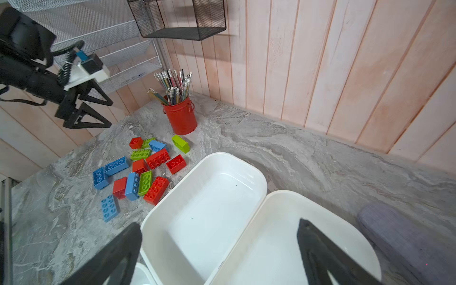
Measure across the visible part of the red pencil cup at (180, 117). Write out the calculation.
Real span ≈ 8.6 cm
Edges: (169, 121), (194, 113)
Apparent span = √((194 - 169)² + (121 - 113)²) = 26 px
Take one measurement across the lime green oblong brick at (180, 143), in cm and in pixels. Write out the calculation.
Real span ≈ 6.9 cm
Edges: (172, 137), (189, 150)
Apparent span = √((189 - 172)² + (150 - 137)²) = 21 px
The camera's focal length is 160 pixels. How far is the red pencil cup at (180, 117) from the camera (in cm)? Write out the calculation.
Distance from the camera = focal length × real span / apparent span = 160 × 8.6 / 26 = 52.9 cm
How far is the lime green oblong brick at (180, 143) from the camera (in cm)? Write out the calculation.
Distance from the camera = focal length × real span / apparent span = 160 × 6.9 / 21 = 52.6 cm
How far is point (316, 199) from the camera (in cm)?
34.3
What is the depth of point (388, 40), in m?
0.31
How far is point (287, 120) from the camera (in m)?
0.55
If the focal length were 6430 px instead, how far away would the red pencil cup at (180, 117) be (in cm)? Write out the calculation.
Distance from the camera = focal length × real span / apparent span = 6430 × 8.6 / 26 = 2126.8 cm
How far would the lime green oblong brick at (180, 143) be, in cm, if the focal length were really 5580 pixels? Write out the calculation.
Distance from the camera = focal length × real span / apparent span = 5580 × 6.9 / 21 = 1833.4 cm
